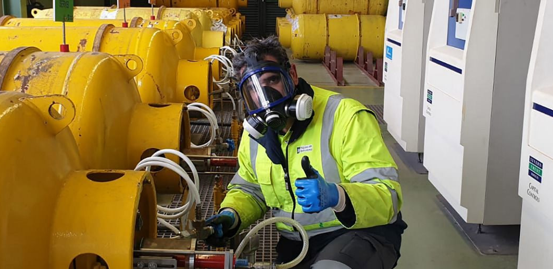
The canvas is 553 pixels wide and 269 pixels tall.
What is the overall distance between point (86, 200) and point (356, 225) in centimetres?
91

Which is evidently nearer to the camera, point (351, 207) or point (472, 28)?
point (351, 207)

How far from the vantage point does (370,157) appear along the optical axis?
6.92 feet

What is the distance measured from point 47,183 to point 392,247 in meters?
1.26

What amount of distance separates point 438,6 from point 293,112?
2538 mm

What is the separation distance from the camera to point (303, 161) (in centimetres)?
183

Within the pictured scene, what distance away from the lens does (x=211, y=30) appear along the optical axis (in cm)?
805

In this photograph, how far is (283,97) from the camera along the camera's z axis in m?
2.08

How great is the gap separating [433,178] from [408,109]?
1154 millimetres

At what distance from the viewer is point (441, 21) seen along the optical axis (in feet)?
13.7

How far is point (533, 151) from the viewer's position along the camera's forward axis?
2.55m

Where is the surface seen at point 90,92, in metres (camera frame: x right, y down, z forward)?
(-0.80, -0.18, 2.48)

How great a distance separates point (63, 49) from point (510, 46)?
2.56 meters

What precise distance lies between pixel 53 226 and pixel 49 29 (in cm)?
252

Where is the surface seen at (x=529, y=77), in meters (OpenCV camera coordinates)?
(1.13, -0.25, 2.56)

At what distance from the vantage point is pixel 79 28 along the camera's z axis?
394 cm

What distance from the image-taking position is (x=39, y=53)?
2671mm

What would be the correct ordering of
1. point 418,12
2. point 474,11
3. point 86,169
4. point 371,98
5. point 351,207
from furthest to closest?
point 371,98, point 418,12, point 474,11, point 86,169, point 351,207

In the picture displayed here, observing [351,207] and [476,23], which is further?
[476,23]

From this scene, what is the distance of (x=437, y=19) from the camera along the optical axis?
421 cm

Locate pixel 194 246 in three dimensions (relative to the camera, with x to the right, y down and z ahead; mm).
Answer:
(-255, 346, 1788)

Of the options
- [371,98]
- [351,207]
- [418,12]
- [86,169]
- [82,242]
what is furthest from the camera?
[371,98]

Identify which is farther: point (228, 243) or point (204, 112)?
point (204, 112)
